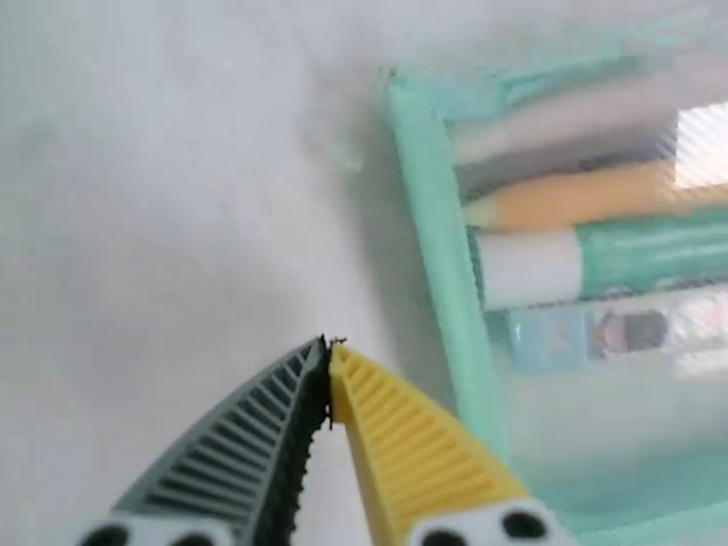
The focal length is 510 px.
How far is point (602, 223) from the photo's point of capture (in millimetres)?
120

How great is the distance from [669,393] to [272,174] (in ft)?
0.42

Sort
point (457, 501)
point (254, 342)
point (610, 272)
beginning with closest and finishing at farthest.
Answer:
1. point (457, 501)
2. point (610, 272)
3. point (254, 342)

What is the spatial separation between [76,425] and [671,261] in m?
0.17

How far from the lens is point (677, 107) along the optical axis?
5.14 inches

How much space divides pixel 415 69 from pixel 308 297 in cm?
6.8

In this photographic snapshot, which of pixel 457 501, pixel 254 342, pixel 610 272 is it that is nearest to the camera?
pixel 457 501

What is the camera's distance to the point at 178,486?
85 millimetres

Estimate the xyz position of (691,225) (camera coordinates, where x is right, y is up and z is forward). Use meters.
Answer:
(0.075, 0.011, 0.119)

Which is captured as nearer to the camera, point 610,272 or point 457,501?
point 457,501

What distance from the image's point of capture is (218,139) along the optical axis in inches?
5.47

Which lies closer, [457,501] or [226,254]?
[457,501]

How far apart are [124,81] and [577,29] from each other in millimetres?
117

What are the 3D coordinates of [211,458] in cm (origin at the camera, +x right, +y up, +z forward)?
(-2.7, -3.3, 9.1)

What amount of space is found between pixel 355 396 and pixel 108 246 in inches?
3.48

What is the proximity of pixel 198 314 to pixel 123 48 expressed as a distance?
7.4cm

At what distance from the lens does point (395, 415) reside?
103 millimetres

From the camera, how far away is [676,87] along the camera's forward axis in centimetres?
12.9

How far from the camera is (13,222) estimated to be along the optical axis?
0.15 meters

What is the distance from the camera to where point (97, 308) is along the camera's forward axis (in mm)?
153

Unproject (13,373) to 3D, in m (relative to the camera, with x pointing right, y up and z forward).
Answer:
(-0.109, -0.031, 0.160)

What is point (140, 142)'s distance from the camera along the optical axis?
0.14 m

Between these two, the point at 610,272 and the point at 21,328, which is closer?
the point at 610,272
